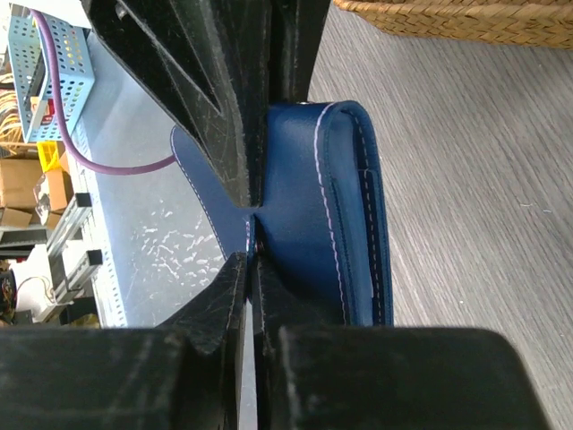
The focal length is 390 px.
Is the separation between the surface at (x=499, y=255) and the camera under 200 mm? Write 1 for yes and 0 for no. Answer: 0
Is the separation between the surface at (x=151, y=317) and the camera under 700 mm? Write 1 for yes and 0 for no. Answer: 1
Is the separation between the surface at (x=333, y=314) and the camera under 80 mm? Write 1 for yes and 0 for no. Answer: 0
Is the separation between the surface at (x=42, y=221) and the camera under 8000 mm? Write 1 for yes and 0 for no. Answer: 1
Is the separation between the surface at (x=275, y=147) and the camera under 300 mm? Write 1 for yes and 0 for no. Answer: 1
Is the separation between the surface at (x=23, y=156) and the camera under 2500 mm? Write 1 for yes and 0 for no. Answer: 0
